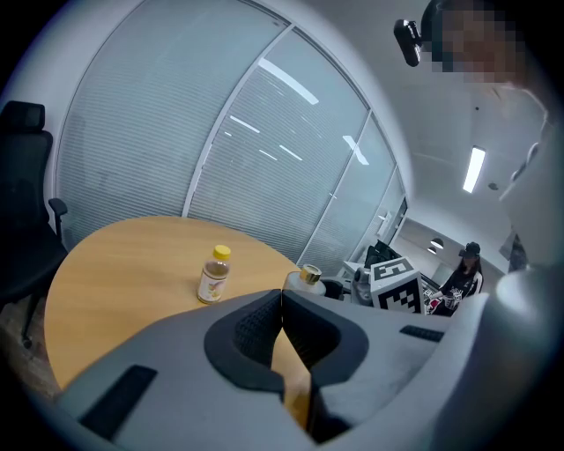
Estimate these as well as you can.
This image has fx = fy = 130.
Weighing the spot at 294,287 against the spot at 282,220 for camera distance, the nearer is the spot at 294,287.
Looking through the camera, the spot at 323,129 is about 90.3 centimetres away.
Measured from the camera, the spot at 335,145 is 101.4 centimetres away.
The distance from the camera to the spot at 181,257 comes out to 42.4 centimetres.
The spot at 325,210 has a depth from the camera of 126.6 centimetres.
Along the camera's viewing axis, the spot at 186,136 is 57.1 centimetres out.
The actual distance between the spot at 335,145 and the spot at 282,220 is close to 81.0 centimetres.
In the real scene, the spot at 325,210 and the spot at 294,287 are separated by 118.9 centimetres, point to point.
